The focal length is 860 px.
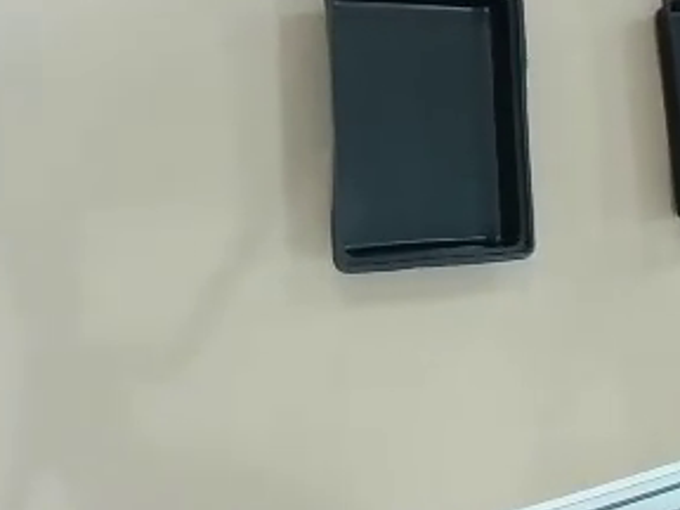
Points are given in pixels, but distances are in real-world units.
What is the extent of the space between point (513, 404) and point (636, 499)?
0.286 metres

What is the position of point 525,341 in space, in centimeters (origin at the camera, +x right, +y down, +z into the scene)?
(13.2, 6.2, 59.2)

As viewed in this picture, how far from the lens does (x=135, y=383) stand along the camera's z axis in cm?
52.5

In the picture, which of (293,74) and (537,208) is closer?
(293,74)

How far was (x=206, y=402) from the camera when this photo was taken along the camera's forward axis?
537 millimetres

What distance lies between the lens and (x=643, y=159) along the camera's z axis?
0.611 m

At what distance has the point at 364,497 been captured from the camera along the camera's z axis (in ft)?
1.853

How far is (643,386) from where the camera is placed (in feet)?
2.029

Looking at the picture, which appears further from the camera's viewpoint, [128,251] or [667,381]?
[667,381]

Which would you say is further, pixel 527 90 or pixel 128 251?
pixel 527 90

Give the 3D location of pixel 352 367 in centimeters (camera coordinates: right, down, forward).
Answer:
(0.8, 7.4, 56.1)

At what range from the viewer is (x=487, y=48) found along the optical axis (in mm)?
572

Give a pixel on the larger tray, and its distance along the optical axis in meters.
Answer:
(428, 119), 0.566 meters

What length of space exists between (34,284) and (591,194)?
1.288 ft

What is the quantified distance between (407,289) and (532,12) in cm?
21.9

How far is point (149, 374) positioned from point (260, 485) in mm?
104

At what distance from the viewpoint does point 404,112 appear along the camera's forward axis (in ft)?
1.841

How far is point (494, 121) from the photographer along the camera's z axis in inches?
22.66
